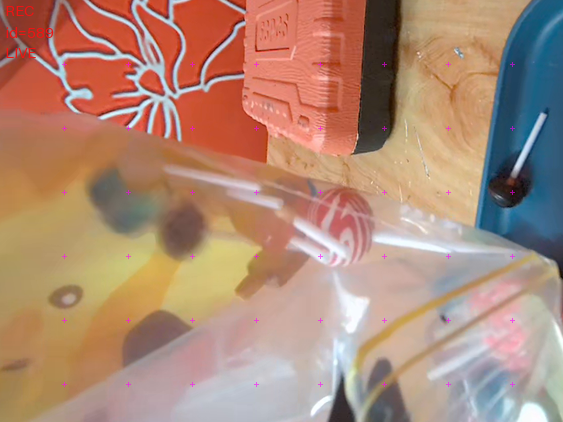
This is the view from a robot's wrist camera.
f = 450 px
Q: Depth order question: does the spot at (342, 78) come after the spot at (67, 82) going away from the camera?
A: No.
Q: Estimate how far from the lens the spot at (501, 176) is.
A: 0.185 m.
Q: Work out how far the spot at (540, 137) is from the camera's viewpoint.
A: 0.168 m.
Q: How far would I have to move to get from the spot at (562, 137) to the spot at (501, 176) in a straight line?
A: 0.033 m.
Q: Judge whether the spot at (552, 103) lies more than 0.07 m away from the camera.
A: Yes.
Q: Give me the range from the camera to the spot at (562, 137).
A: 0.158 m.
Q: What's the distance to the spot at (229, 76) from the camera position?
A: 0.670 m.
